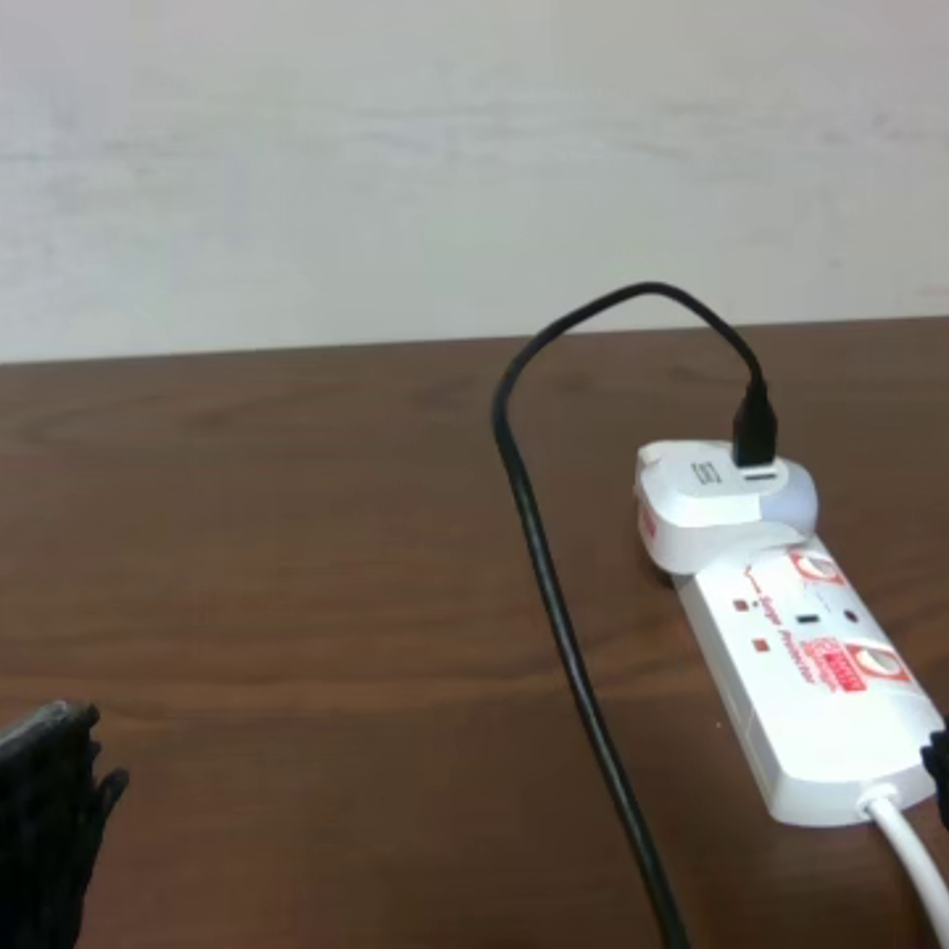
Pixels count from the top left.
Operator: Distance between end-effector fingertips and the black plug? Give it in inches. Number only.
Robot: 11.0
